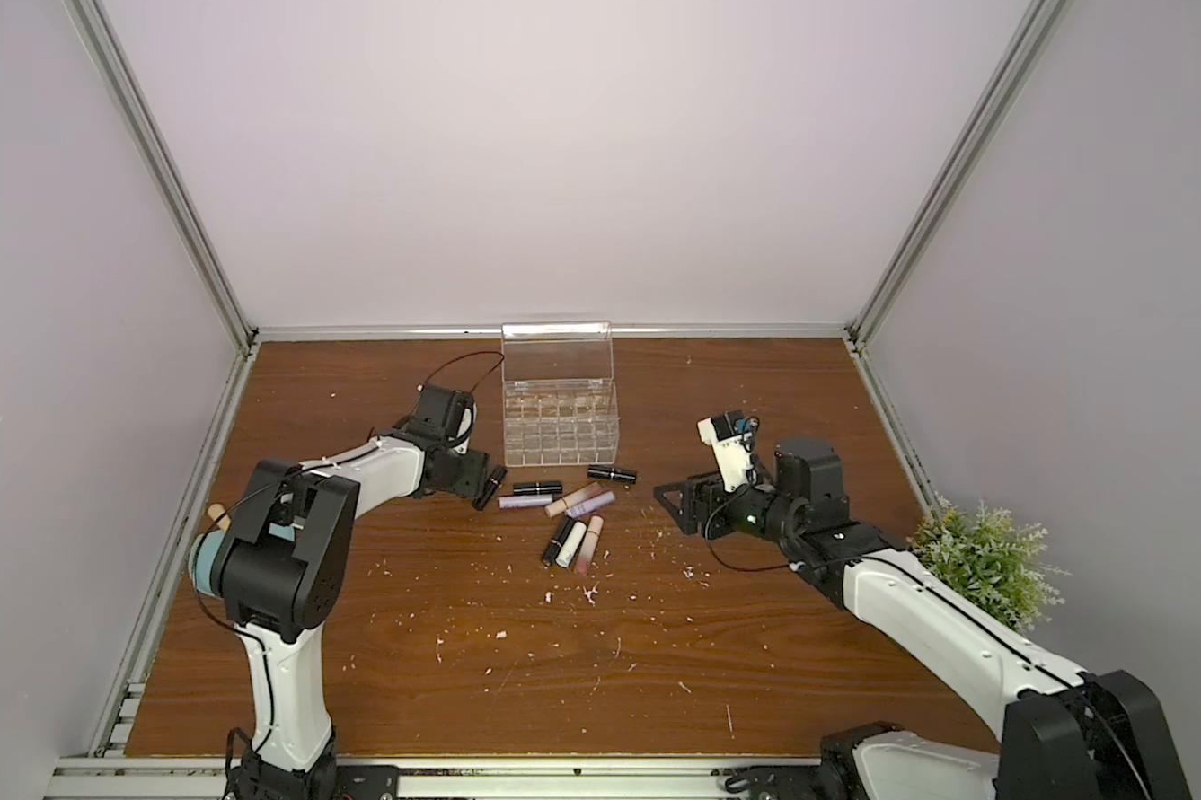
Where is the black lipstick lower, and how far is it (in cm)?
(564, 523), 97.0 cm
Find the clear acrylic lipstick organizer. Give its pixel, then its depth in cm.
(560, 394), 108.0 cm
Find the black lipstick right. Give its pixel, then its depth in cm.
(596, 470), 103.2 cm
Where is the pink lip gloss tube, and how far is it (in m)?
(591, 541), 0.945 m
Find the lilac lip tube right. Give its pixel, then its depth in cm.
(601, 500), 99.3 cm
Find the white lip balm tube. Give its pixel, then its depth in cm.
(574, 535), 95.4 cm
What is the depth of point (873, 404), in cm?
116.1
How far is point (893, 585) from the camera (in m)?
0.560
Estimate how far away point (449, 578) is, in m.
0.930
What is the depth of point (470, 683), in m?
0.837
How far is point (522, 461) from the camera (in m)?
1.035
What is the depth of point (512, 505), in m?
0.989
